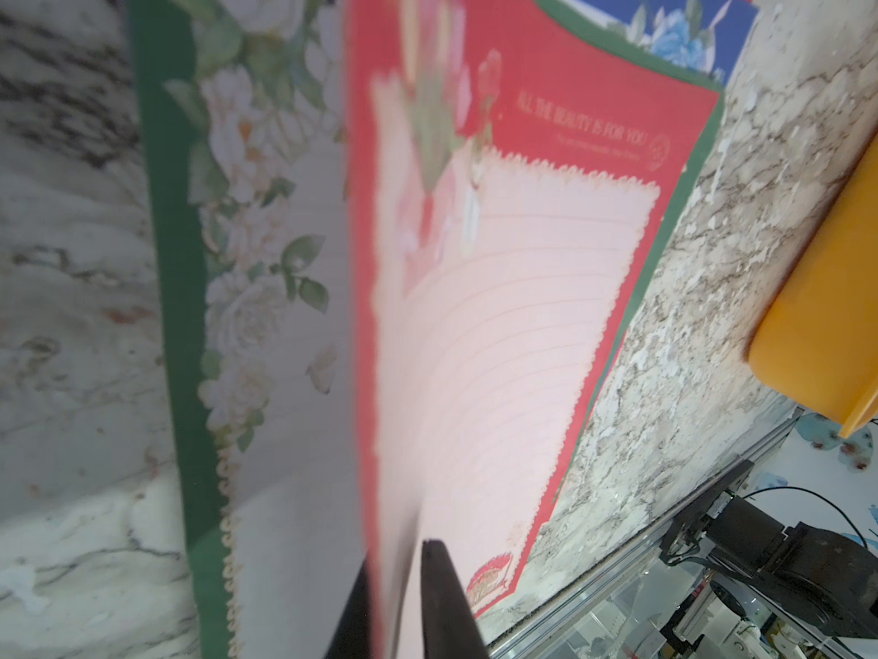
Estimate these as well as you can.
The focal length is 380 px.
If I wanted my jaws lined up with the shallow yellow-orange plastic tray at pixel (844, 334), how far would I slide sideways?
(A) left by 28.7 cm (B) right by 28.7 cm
B
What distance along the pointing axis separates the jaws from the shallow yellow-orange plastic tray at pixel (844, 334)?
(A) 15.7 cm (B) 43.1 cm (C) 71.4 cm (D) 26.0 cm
A
